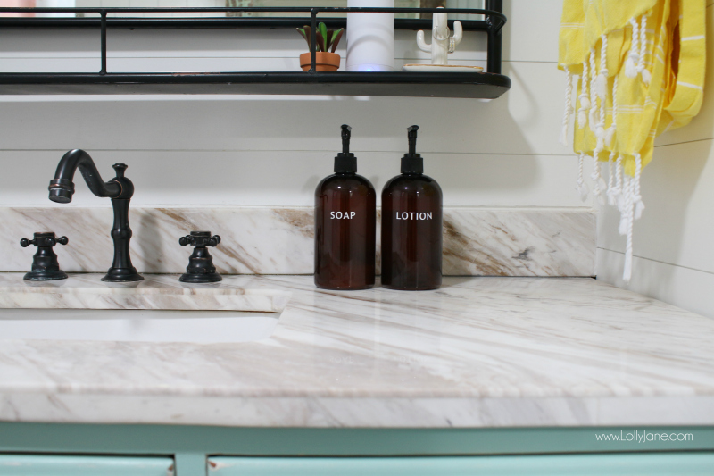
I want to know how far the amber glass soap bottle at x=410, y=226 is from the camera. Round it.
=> 75 centimetres or so.
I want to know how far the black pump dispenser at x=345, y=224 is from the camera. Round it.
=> 75 centimetres or so.
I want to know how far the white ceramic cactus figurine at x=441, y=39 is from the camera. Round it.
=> 81 centimetres or so.
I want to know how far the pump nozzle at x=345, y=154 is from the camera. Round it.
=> 76 centimetres or so.
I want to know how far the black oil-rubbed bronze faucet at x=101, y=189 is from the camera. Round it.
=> 76 centimetres or so.
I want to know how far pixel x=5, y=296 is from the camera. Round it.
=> 77 centimetres or so.
